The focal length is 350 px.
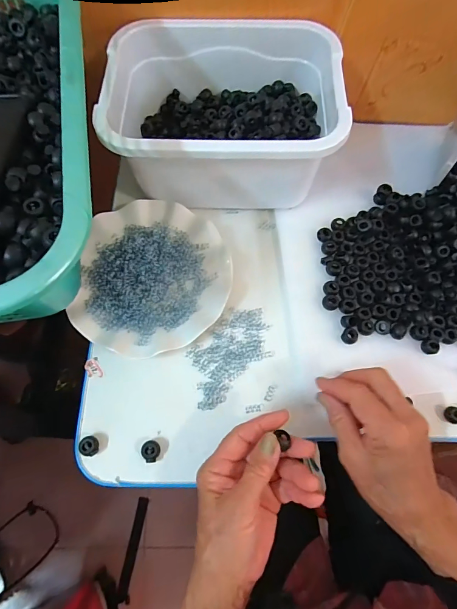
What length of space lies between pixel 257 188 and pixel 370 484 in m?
0.320

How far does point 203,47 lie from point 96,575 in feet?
3.590

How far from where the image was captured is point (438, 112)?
509 mm

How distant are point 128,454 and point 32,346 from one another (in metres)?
0.253

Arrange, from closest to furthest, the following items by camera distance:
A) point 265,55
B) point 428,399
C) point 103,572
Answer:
1. point 428,399
2. point 265,55
3. point 103,572

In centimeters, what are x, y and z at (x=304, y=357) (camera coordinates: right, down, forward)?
(8.3, 5.8, 38.2)

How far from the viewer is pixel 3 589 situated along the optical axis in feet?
2.693

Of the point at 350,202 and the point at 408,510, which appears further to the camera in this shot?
the point at 350,202

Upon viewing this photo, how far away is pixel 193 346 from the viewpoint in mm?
381

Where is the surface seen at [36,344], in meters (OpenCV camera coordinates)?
(-0.276, 0.057, 0.501)

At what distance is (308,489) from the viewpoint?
27.8cm

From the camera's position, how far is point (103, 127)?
1.099 ft

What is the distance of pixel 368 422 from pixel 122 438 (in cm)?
23.1

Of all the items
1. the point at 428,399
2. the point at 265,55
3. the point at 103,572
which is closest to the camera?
the point at 428,399

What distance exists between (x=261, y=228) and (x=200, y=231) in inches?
3.15

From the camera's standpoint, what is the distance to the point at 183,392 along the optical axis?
0.364 meters

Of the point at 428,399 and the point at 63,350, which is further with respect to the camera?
the point at 63,350

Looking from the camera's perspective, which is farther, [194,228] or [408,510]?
[194,228]

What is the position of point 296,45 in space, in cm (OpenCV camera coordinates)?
(7.7, -29.4, 39.6)

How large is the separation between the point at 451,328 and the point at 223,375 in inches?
10.21

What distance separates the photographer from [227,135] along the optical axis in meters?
0.405

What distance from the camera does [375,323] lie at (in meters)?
0.385

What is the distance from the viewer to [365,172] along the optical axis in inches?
18.83
